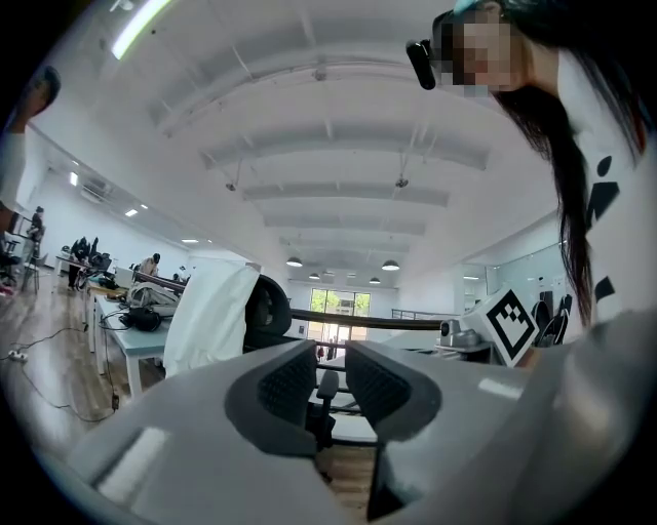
Looking at this photo, what's the depth of the point at (455, 308)?
A) 218 centimeters
B) 149 centimeters
C) 319 centimeters
C) 319 centimeters
Roughly how far is the point at (468, 198) from the point at (229, 208) in the actual scene?
A) 1253 centimeters
B) 589 centimeters
B) 589 centimeters
Less than 100 centimeters between the lens and the point at (468, 198)?
A) Yes
B) No
B) No
Is the point at (229, 208) nearer to the camera than the point at (296, 135), or the other way round?
A) the point at (229, 208)
B) the point at (296, 135)
B) the point at (296, 135)
The point at (443, 295) — depth?
A) 371 centimeters
B) 1667 centimeters
C) 786 centimeters
D) 3536 centimeters
A) 371 centimeters
How far is the point at (415, 214) from where the picture was taken?
A) 2616 centimeters
B) 1395 centimeters
C) 744 centimeters
D) 397 centimeters
D) 397 centimeters
Looking at this photo, what's the depth of the point at (202, 332)?
A) 10 centimeters
B) 7 centimeters
C) 23 centimeters
D) 15 centimeters
C) 23 centimeters
